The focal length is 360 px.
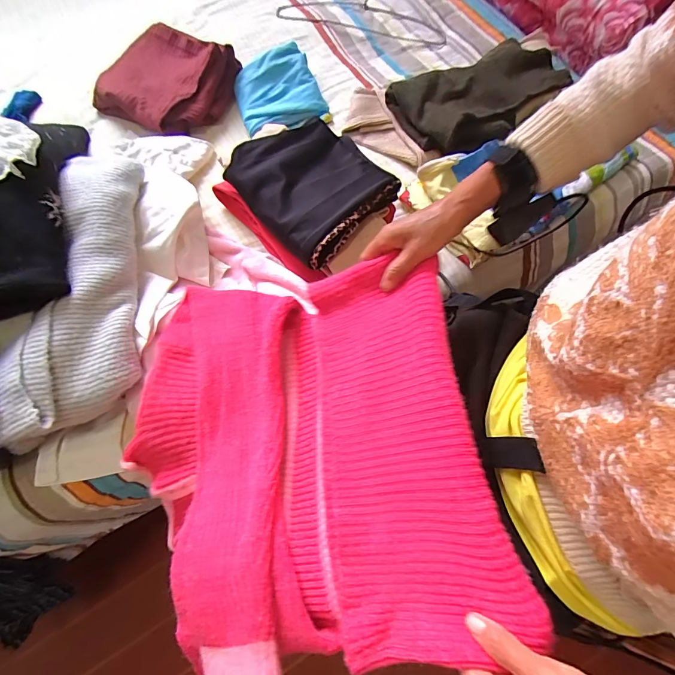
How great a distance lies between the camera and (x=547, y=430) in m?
0.289

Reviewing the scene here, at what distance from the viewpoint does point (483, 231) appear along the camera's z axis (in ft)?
1.719

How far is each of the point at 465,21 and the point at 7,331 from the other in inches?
39.39

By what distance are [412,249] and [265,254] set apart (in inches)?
10.75

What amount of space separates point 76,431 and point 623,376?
58.0cm

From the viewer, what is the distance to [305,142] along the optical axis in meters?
0.568

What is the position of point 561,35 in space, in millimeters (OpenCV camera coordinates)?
(435, -589, 709)

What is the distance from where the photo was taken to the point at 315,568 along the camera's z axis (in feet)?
1.112

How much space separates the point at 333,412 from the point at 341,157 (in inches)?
16.06

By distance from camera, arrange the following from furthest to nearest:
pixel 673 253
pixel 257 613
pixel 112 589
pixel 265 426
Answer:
pixel 112 589
pixel 265 426
pixel 257 613
pixel 673 253

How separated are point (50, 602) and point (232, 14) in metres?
1.145

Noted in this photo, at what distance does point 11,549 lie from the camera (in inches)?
18.97

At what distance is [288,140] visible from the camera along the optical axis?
56.4 cm

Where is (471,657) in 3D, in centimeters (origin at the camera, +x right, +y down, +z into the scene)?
(9.7, 23.2, 26.4)

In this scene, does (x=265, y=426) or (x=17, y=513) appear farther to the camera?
(x=17, y=513)

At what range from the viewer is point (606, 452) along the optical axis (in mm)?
228

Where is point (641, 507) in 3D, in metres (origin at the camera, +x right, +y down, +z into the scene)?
(0.169, 0.095, 0.202)

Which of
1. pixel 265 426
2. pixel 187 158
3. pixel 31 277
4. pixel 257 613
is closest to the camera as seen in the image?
pixel 257 613

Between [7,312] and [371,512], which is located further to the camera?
[7,312]

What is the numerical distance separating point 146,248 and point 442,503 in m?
0.513

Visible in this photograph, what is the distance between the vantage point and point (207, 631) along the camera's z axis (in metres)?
0.333

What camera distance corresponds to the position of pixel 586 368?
0.795 ft

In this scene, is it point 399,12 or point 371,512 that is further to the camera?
point 399,12
